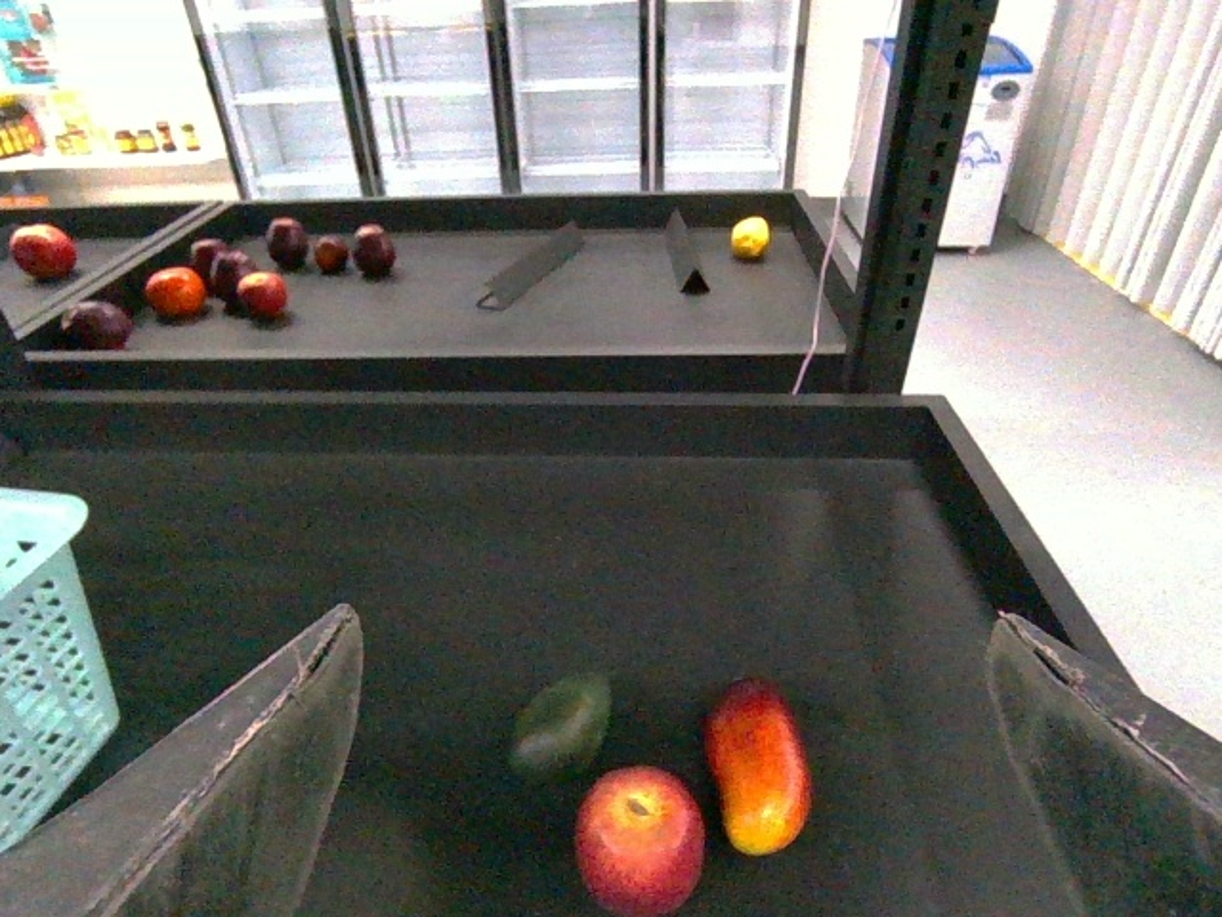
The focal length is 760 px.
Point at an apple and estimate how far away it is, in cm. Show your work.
Location: (638, 816)
Edges: (577, 841), (703, 841)
Apparent size = 703 - 577 = 126 px
True size ≈ 7.4 cm
Depth = focal length * true size / apparent size = 760 * 7.4 / 126 = 44.6 cm
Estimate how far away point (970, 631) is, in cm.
64.7
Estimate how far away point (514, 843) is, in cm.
49.0
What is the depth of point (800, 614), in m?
0.67
